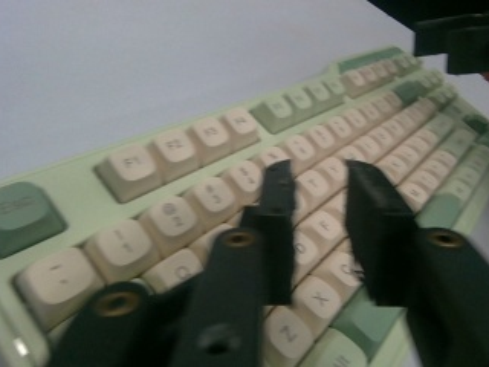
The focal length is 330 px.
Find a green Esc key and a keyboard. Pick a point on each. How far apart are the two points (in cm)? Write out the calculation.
Green Esc key: at (14, 214), depth ≈ 9.7 cm
Keyboard: at (100, 220), depth ≈ 11.5 cm
Difference across the image ≈ 1.6 cm
Depth difference = 11.5 - 9.7 = 1.8 cm
Total distance = √(difference across the image² + depth difference²) = √(1.6² + 1.8²) = 2.4 cm
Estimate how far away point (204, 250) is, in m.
0.118
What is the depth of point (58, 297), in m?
0.091
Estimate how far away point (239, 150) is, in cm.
16.1
